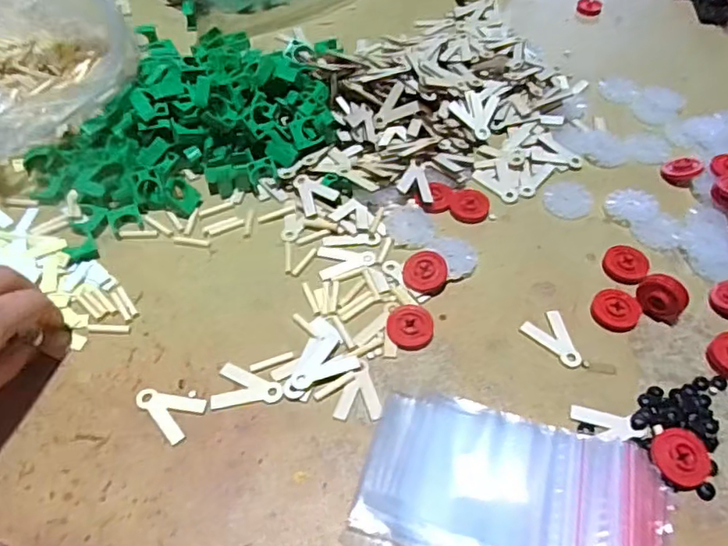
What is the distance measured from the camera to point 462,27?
0.643 metres

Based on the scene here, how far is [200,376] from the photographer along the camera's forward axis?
1.280 ft

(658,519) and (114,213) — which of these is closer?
(658,519)

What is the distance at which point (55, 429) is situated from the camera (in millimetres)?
369

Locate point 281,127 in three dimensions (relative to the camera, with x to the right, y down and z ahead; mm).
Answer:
(-71, -124, 503)

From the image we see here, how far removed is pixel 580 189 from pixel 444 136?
0.409 feet

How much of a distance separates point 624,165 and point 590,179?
3.8cm

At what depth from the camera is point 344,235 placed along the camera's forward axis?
46.4 centimetres

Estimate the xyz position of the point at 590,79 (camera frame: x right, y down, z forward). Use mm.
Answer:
(230, -197, 594)

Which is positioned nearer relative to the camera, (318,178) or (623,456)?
(623,456)

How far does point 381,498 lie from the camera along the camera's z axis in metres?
0.335

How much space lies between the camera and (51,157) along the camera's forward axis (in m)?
0.494

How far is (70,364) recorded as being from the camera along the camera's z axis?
398mm

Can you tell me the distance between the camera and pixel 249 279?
1.446 ft

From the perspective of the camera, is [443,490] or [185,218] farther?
[185,218]

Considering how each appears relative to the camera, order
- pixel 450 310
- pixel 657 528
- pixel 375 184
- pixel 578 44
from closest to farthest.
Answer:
pixel 657 528
pixel 450 310
pixel 375 184
pixel 578 44

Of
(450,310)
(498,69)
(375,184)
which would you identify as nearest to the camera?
(450,310)

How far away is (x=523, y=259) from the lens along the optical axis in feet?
1.483

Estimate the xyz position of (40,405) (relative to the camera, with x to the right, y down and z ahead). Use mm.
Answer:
(-207, 85, 379)

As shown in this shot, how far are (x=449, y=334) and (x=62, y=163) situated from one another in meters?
0.349

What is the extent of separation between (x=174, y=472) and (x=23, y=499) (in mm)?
85

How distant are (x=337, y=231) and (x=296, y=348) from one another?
10.9 centimetres

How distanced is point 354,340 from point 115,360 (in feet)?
0.532
